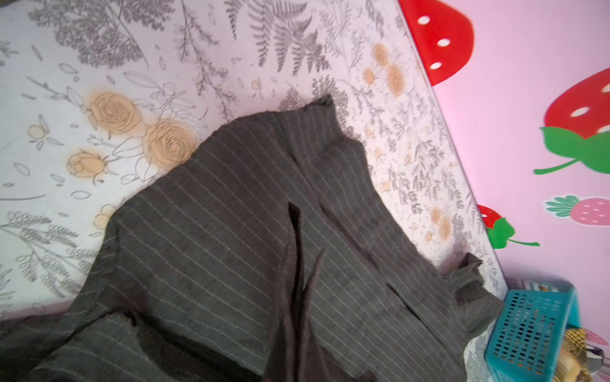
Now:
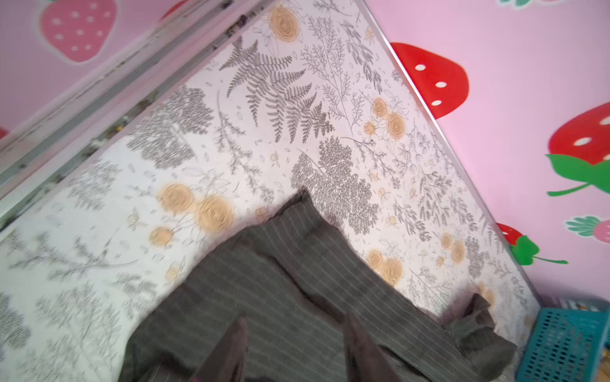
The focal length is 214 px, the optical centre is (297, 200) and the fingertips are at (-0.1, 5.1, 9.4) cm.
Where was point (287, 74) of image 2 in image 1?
out of view
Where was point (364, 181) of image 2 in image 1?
[360, 137]
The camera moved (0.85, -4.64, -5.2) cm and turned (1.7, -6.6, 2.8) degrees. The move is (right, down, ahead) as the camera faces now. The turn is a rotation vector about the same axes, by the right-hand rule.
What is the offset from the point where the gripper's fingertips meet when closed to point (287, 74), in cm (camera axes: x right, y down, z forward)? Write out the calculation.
Same point in image 1: out of view, so can't triangulate
Depth by eye: about 27.3 cm
Right of the camera: about -1.2 cm
Down from the camera: about -15.1 cm
Offset = (right, down, depth) - fingertips = (-1.2, -15.1, 27.3) - (-0.1, 5.1, 9.4) = (-1.1, -20.2, 17.9) cm
Between the fingers? no
